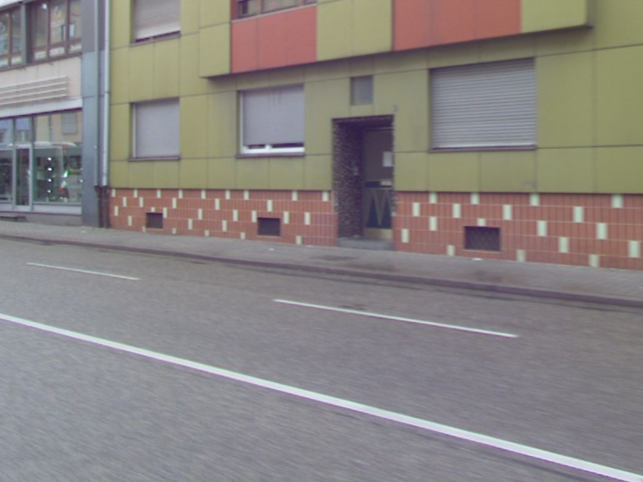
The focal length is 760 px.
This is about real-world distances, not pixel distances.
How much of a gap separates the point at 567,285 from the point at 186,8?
12.1m

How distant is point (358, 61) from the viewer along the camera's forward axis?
1499cm

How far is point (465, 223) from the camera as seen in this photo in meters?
13.8

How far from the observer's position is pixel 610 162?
472 inches

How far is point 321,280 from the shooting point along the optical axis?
11.8 m

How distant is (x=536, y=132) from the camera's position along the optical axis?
12.9 meters

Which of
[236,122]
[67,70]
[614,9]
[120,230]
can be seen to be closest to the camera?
[614,9]

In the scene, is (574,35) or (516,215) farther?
(516,215)

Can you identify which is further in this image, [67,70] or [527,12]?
[67,70]

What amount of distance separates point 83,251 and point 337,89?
639 centimetres

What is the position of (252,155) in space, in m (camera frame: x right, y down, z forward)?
(-1.58, -1.92, 17.33)

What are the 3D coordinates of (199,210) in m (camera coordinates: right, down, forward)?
(-2.98, -0.75, 18.46)

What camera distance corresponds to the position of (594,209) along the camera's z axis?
40.3 feet

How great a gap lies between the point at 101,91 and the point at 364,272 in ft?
39.1

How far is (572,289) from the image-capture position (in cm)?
1009

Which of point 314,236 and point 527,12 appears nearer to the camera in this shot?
point 527,12

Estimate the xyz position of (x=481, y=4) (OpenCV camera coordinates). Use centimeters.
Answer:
(279, -400, 1290)

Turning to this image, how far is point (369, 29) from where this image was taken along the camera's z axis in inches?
568

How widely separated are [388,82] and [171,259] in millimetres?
5395

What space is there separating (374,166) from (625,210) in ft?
19.2

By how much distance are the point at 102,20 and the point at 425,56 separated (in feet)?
35.7

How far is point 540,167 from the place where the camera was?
503 inches

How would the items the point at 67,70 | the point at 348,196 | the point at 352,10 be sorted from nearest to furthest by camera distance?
the point at 352,10 → the point at 348,196 → the point at 67,70
